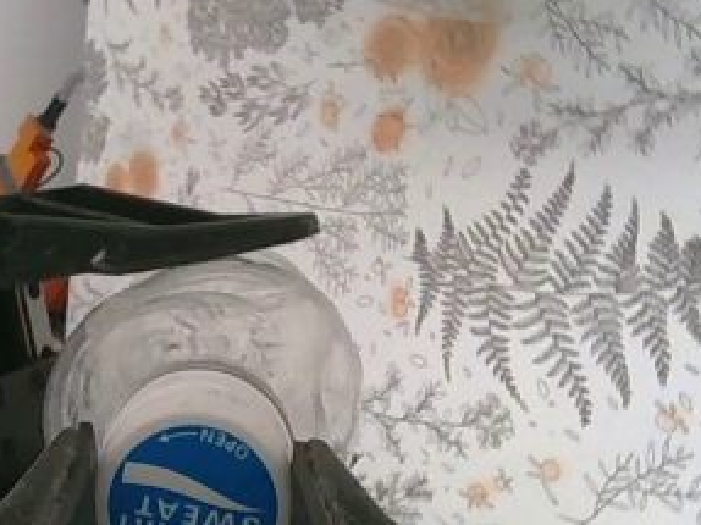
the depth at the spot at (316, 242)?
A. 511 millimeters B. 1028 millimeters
A
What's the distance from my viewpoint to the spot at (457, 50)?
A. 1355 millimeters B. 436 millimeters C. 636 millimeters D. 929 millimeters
B
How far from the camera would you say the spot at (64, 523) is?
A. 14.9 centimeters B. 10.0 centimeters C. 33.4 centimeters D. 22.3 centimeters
B
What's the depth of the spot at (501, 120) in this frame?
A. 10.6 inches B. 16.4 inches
B
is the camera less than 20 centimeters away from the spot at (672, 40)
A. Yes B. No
B
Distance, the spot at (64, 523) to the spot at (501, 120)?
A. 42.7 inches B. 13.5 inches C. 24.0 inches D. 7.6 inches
B
